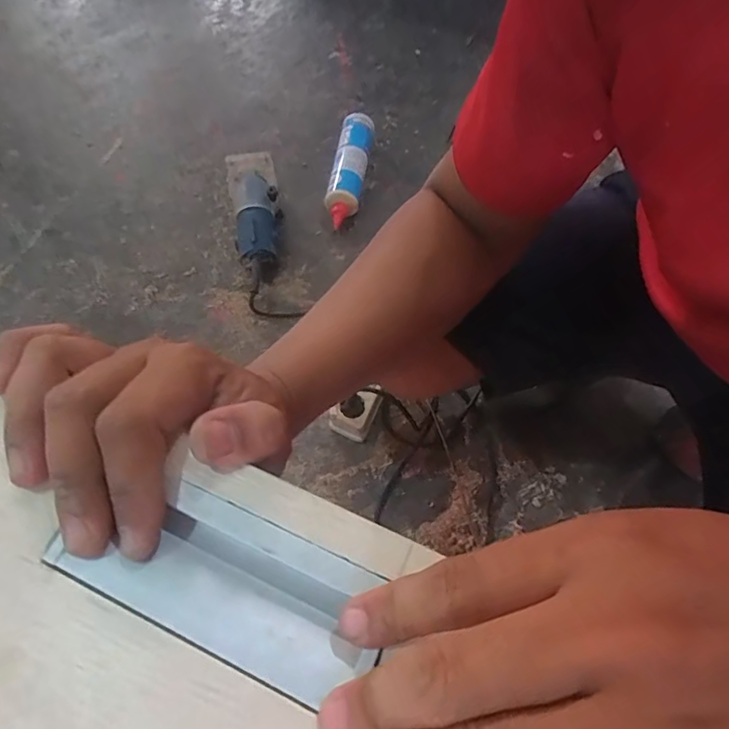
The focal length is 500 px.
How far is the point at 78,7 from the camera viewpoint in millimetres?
1281

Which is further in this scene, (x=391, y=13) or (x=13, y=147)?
(x=391, y=13)

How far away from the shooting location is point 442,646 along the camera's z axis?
0.136 meters

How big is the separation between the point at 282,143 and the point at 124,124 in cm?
35.0

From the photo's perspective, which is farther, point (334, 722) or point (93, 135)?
point (93, 135)

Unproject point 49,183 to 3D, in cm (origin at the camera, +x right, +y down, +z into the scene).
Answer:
(-64.2, -36.9, 101.4)

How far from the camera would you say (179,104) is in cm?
109.0

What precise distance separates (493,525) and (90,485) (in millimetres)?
646

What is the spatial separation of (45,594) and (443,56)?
1.322 m

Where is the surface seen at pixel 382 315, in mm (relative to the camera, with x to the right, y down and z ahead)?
(12, -33, 343)

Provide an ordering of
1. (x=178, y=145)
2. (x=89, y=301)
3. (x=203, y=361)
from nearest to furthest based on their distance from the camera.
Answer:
(x=203, y=361) → (x=89, y=301) → (x=178, y=145)

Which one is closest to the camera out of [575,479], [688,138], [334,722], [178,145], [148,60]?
[334,722]

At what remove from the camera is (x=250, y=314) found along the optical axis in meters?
0.867

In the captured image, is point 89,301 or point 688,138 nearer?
point 688,138

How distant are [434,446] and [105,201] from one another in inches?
31.48

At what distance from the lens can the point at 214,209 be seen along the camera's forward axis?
97.2cm

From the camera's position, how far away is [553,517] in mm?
735

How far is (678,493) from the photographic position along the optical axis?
68.1cm

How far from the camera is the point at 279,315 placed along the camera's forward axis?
0.874 m

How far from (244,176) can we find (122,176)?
300mm

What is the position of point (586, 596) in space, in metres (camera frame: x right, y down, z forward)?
(0.055, 0.058, 0.124)

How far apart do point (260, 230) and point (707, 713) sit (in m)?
0.858

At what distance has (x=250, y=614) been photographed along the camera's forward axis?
0.603ft
